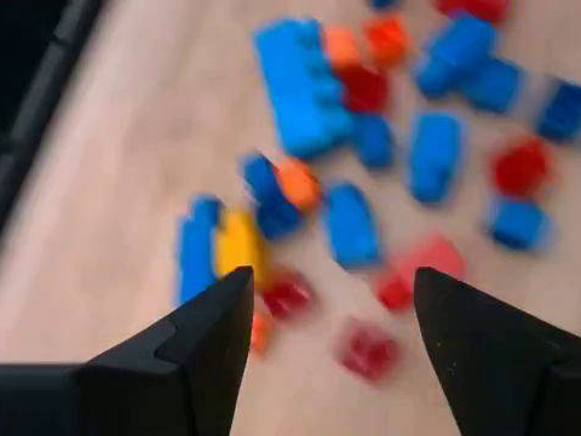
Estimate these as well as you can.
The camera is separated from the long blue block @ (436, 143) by 10.3 in.
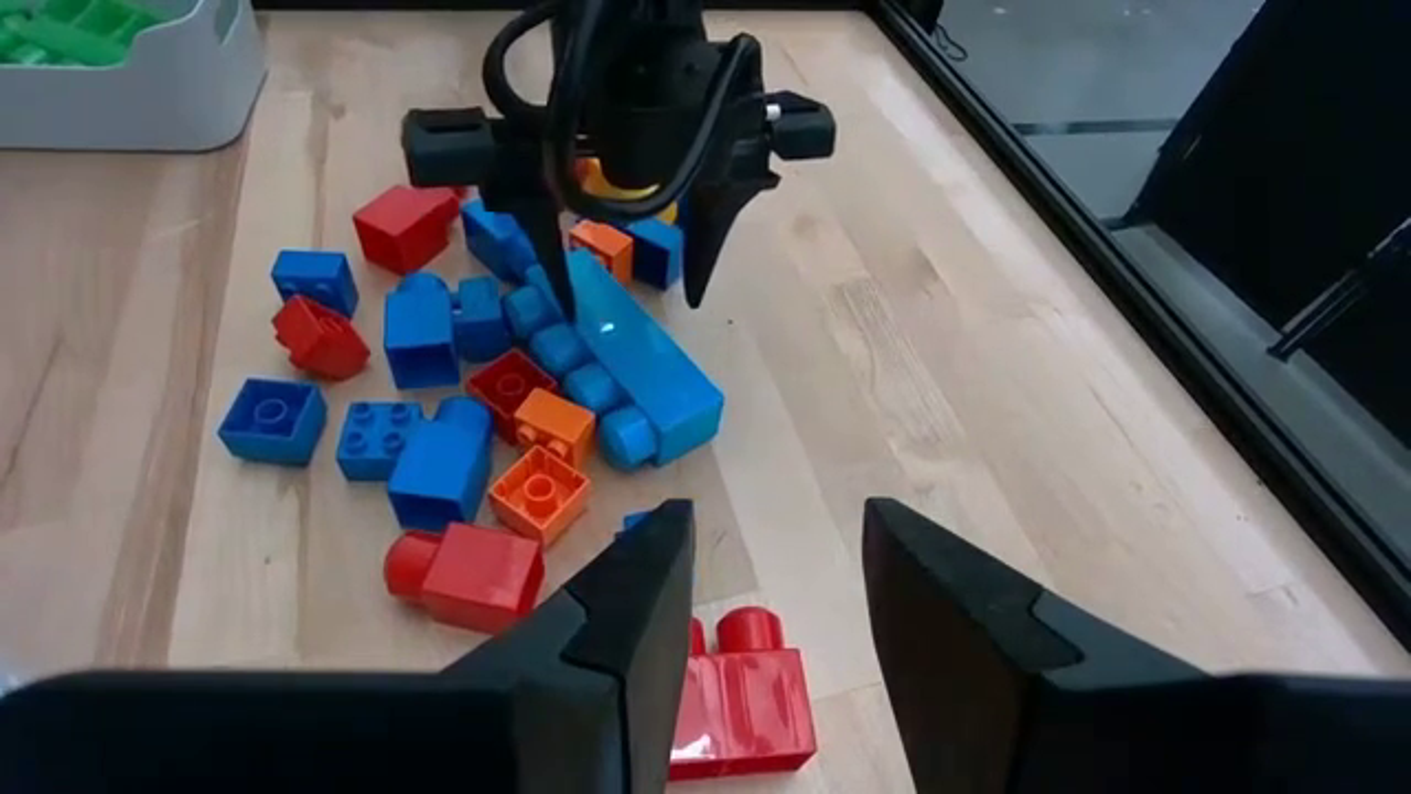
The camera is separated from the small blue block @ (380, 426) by 12.8 in.
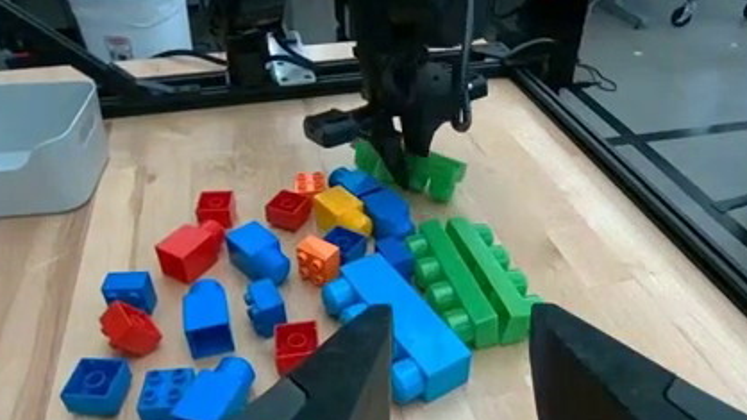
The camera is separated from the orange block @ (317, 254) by 18.9 in.
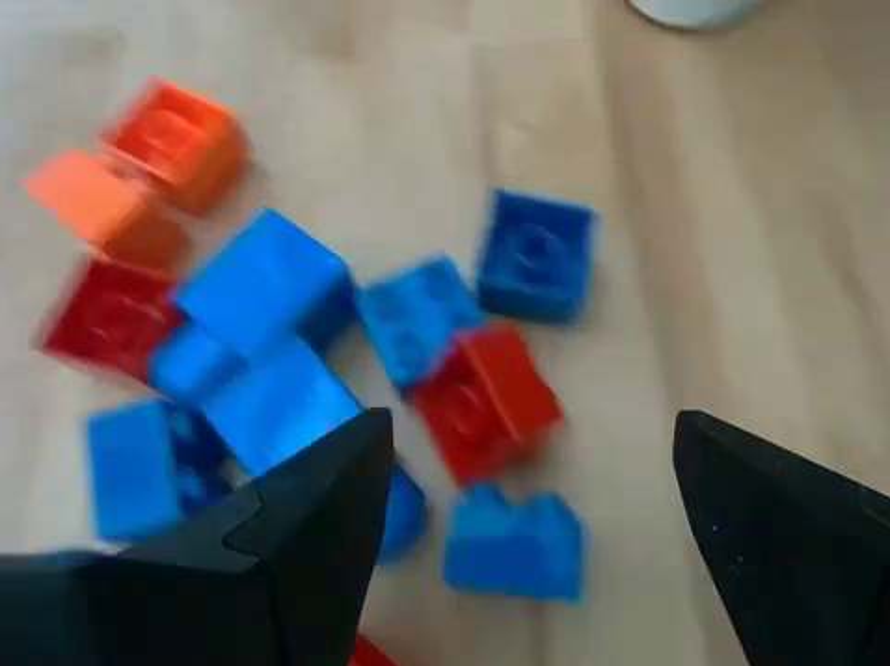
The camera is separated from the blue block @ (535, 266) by 6.9 in.
